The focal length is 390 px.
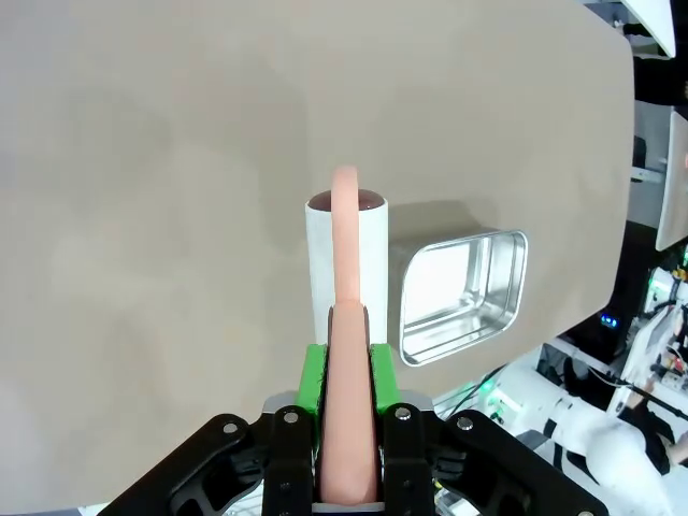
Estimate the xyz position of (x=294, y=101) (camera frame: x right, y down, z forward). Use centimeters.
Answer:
(-4.1, -13.4, 30.1)

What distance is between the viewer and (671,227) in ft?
4.36

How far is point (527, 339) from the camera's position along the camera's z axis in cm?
58.6

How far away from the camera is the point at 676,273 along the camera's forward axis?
150.4cm

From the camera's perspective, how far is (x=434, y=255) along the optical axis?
424mm

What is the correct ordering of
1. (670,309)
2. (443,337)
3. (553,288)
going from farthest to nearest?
(670,309)
(553,288)
(443,337)

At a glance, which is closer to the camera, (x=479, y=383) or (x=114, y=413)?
(x=114, y=413)

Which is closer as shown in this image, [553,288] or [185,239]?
[185,239]

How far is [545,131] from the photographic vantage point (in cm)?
47.0

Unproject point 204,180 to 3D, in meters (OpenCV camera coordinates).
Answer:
(-0.108, -0.065, 0.286)

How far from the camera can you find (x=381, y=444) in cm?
10.4

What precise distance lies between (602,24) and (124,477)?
971 millimetres

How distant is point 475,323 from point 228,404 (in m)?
0.29

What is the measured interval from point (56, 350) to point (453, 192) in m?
0.42

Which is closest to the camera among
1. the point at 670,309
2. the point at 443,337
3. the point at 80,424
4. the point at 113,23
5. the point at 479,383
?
the point at 113,23

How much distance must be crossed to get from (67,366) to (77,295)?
67mm

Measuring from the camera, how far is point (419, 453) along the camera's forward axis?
0.289ft

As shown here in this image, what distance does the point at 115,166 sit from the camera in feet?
0.81

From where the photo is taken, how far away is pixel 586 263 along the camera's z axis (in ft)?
2.07

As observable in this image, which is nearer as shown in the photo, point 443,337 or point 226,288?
point 226,288

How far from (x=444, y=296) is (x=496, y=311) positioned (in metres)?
0.07

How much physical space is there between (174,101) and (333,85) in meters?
0.14

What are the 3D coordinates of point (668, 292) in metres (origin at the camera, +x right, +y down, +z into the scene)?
(1.433, 0.127, 1.294)
